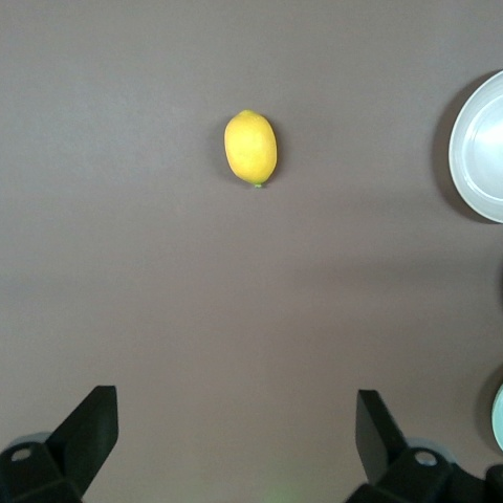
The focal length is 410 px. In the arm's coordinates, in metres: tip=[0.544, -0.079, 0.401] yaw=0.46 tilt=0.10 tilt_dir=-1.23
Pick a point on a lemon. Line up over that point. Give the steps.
Lemon: pixel (249, 133)
Spot straight below the gripper: (259, 245)
Offset right in the picture ≈ -0.005 m
Offset up in the picture ≈ 0.142 m
Picture right, in the arm's axes = (cos(yaw), sin(yaw)) = (cos(0.46), sin(0.46)) = (0.896, 0.444)
Picture up, in the arm's axes = (-sin(yaw), cos(yaw)) = (-0.444, 0.896)
Move = offset right · picture right + offset up · picture up = -0.005 · (0.896, 0.444) + 0.142 · (-0.444, 0.896) = (-0.068, 0.125) m
Goal = tip + move = (0.544, -0.079) + (-0.068, 0.125) = (0.476, 0.046) m
Distance to move = √((-0.068)² + 0.125²) = 0.142 m
Lined up already (within 0.02 m)? 0.142 ≥ 0.02, so no
